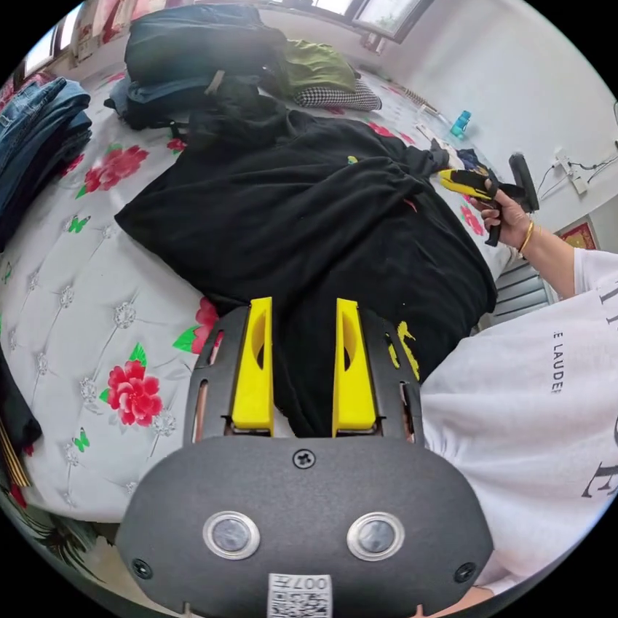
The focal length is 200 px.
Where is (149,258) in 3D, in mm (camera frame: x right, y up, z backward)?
(-216, 67, -223)

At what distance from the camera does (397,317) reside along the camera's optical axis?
11.32 inches

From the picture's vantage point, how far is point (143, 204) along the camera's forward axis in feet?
0.658

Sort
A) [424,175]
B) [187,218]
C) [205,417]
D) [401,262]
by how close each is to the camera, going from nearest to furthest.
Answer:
[205,417], [187,218], [401,262], [424,175]

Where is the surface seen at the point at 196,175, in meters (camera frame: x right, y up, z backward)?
(-0.178, 0.207, -0.251)

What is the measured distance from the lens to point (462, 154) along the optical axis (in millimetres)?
656

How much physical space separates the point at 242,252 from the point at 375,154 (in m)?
0.418

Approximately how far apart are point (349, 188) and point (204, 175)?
0.779 feet

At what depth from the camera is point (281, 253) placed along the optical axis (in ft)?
0.813

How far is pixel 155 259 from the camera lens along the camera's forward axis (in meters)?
0.225

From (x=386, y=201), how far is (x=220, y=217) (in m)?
0.279

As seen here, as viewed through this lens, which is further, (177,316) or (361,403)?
(177,316)

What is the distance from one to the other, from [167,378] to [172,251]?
0.504 feet

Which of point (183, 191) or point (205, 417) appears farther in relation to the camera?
point (183, 191)

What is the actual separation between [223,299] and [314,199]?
0.648ft

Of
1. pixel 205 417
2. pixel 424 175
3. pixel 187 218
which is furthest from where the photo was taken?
pixel 424 175

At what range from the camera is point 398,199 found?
33.3 centimetres

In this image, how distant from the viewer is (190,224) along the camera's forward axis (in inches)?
8.50

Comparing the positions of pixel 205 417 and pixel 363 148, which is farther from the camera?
pixel 363 148

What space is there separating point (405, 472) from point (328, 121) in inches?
24.05

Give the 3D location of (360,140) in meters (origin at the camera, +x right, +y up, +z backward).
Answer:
(0.127, 0.406, -0.387)

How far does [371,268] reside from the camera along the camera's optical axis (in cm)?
29.1

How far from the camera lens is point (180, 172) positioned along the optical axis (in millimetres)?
244
